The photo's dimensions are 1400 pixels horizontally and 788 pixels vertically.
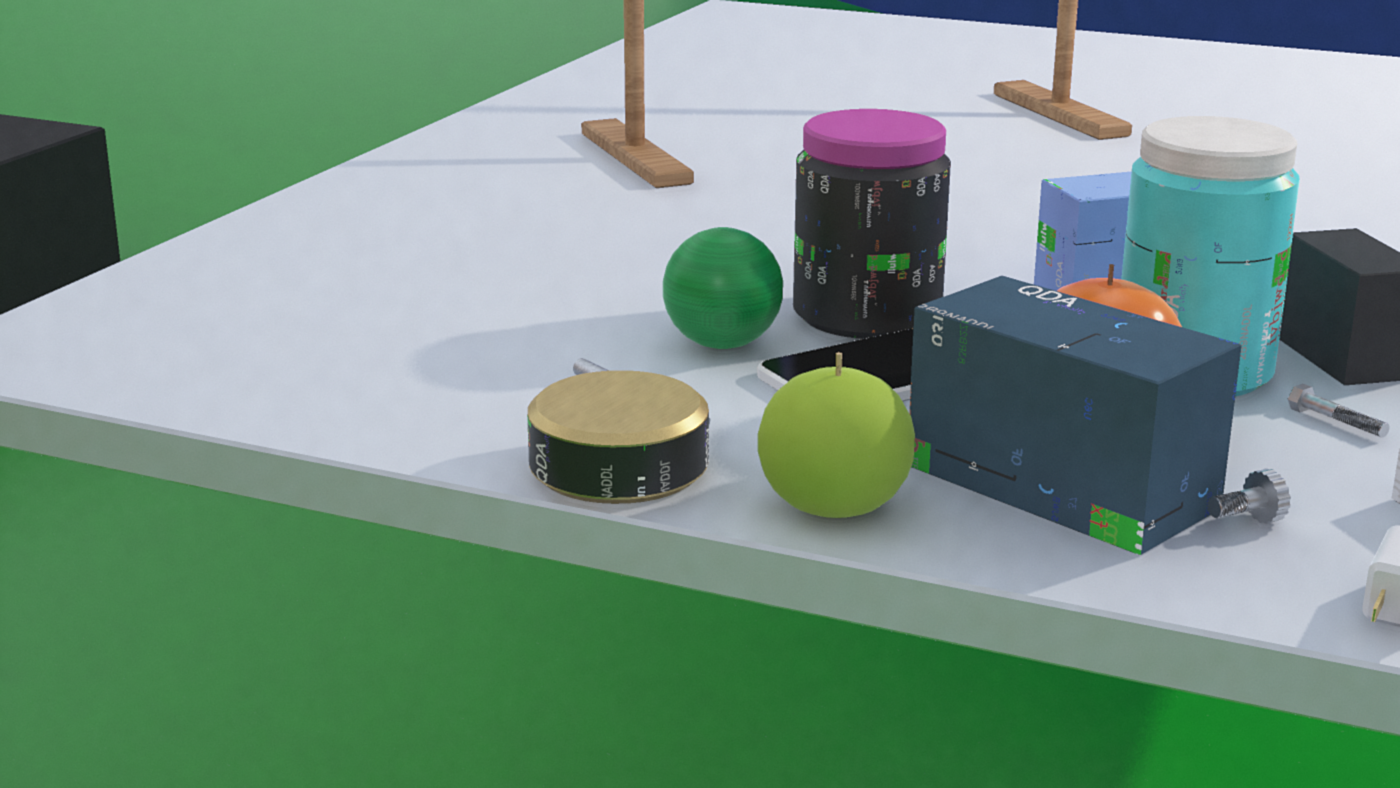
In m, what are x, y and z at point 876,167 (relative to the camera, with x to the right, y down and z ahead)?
(0.095, -0.122, 1.021)

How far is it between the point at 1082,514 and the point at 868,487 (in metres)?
0.097

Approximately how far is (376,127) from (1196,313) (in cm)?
313.9

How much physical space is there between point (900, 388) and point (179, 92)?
352.2 cm

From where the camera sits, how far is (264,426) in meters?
0.944

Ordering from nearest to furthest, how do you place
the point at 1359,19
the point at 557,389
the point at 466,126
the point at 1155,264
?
the point at 557,389 < the point at 1155,264 < the point at 466,126 < the point at 1359,19

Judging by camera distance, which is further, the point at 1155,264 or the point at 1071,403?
the point at 1155,264

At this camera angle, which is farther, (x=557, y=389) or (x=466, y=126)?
(x=466, y=126)

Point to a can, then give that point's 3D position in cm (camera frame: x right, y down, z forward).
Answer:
(618,436), at (-3.7, 1.9, 84.9)

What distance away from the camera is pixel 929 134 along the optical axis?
1033 millimetres

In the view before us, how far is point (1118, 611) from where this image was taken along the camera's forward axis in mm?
772

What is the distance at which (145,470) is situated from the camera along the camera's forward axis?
37.59 inches

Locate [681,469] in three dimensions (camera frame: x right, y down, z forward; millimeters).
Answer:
(-8, 35, 866)

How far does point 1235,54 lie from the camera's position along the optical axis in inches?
69.10

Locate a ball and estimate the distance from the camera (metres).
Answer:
[722,288], 1.005 metres

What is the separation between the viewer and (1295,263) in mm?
1037

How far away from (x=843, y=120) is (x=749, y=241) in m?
0.098

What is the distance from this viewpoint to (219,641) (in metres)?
1.957

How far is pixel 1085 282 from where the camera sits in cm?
93.0
